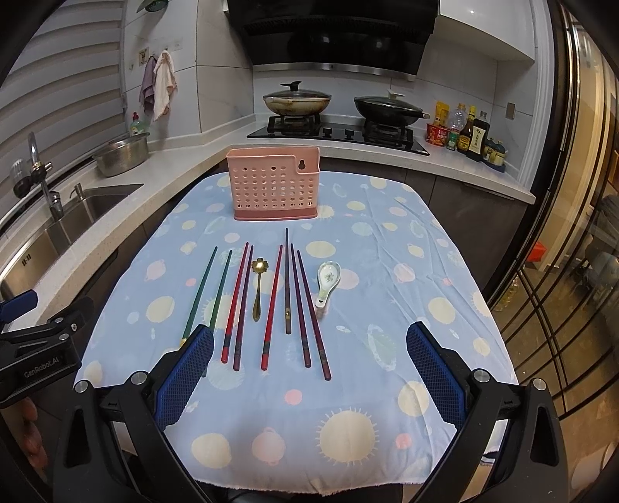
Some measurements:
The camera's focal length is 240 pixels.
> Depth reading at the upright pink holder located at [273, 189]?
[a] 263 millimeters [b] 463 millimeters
b
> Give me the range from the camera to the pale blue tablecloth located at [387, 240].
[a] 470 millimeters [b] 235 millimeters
a
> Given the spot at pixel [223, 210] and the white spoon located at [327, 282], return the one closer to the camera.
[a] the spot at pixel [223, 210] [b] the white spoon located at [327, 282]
b
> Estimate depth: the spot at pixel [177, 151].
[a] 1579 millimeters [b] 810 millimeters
b
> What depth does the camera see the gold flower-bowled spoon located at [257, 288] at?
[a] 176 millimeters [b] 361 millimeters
b
